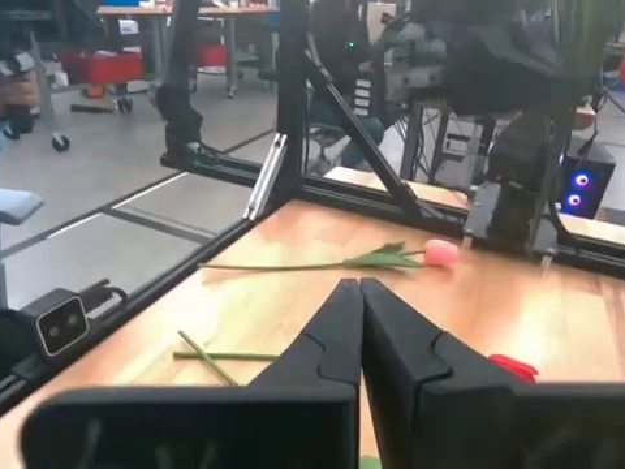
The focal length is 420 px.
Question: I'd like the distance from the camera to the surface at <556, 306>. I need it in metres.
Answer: 0.50 metres.

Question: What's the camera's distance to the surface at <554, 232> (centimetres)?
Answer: 59 centimetres.

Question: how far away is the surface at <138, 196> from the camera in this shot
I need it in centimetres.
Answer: 258 centimetres.

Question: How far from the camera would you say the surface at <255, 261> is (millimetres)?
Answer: 553 millimetres.

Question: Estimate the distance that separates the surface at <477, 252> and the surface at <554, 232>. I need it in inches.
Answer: 4 inches.

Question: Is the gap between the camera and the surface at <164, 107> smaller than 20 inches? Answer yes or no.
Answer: No.

